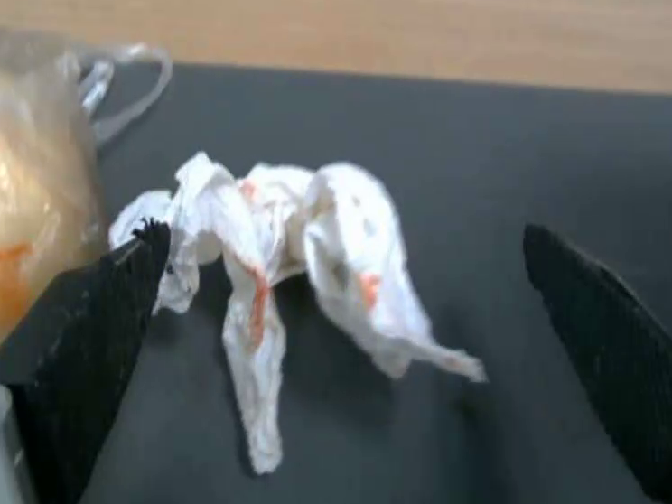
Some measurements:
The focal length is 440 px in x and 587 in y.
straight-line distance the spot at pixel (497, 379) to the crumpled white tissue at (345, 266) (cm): 6.3
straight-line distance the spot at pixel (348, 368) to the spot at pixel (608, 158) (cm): 16.4
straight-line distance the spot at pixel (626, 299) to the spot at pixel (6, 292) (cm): 14.7
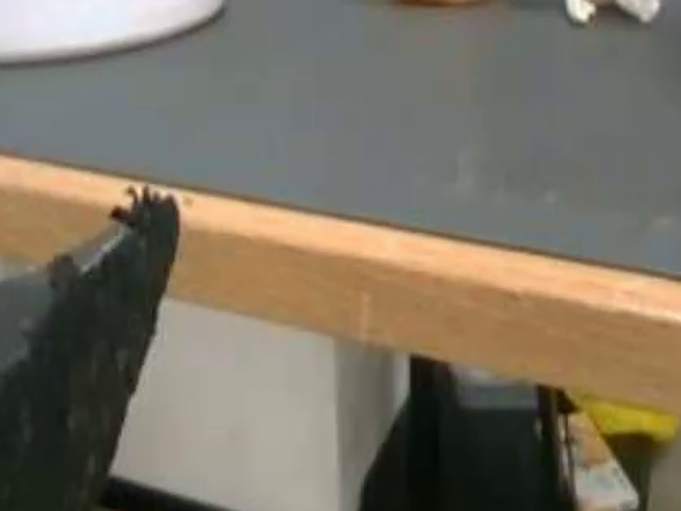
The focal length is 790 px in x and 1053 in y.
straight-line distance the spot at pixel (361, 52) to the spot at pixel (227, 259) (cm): 17.3
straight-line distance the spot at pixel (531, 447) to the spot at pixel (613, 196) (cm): 113.7
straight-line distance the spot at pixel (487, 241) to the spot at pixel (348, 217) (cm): 4.8
